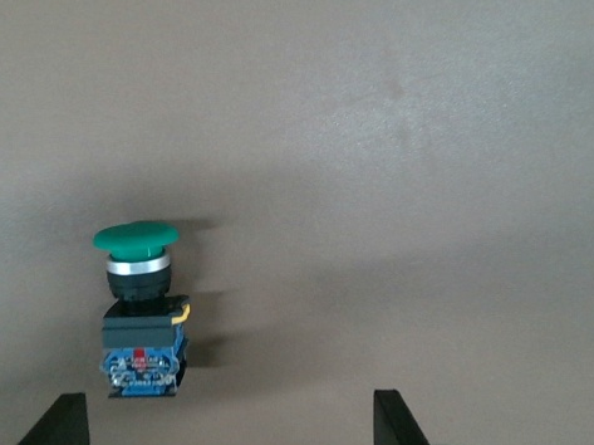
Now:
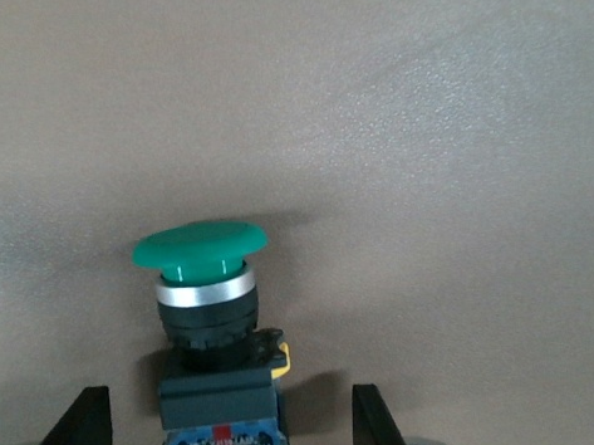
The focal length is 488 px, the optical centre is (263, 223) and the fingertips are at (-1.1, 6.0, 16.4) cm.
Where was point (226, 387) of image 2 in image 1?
[144, 326]
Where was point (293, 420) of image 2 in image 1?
[194, 356]
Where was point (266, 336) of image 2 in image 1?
[177, 299]
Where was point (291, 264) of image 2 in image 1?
[200, 254]
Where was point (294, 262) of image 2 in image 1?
[201, 252]
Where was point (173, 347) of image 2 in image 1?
[114, 298]
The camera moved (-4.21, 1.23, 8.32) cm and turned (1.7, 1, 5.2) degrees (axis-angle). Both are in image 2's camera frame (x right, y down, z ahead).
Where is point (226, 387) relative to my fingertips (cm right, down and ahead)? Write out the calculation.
In image 1: (144, 326)
Lens distortion: small
With the camera's turn undone = (144, 326) rotated by (-1.7, -1, -5.2) degrees = (145, 353)
Shift in x = 145 - 226 = -81 px
Pixels from centre = 145 - 263 = -118 px
Depth = (focal length · move right - pixels from centre · move ahead) / shift = (488 · (-4.21) - (-118) · 8.32) / (-81) = (-2054.48 - (-981.76)) / (-81) = -1072.72 / (-81) = 13.2 cm
Right of the camera = (x - centre x) · depth / focal length = (226 - 263) · 13.2 / 488 = -1.0 cm
Down from the camera = (y - centre y) · depth / focal length = (387 - 223) · 13.2 / 488 = 4.4 cm
Offset = (right, down, depth) - fingertips = (-1.0, 4.4, 13.2) - (-1.1, 6.0, 16.4) = (0.1, -1.6, -3.2) cm
Between the fingers? no
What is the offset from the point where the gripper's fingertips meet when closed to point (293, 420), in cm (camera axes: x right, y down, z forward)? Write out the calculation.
In image 1: (194, 356)
Lens distortion: small
With the camera's turn undone = (194, 356) rotated by (-1.7, -1, -5.2) degrees = (198, 378)
Shift in x = 198 - 293 = -95 px
Pixels from centre = 198 - 263 = -65 px
Depth = (focal length · move right - pixels from centre · move ahead) / shift = (488 · (-4.21) - (-65) · 8.32) / (-95) = (-2054.48 - (-540.8)) / (-95) = -1513.68 / (-95) = 15.9 cm
Right of the camera = (x - centre x) · depth / focal length = (293 - 263) · 15.9 / 488 = 1.0 cm
Down from the camera = (y - centre y) · depth / focal length = (420 - 223) · 15.9 / 488 = 6.4 cm
Offset = (right, down, depth) - fingertips = (1.0, 6.4, 15.9) - (-1.1, 6.0, 16.4) = (2.1, 0.4, -0.5) cm
Between the fingers? maybe
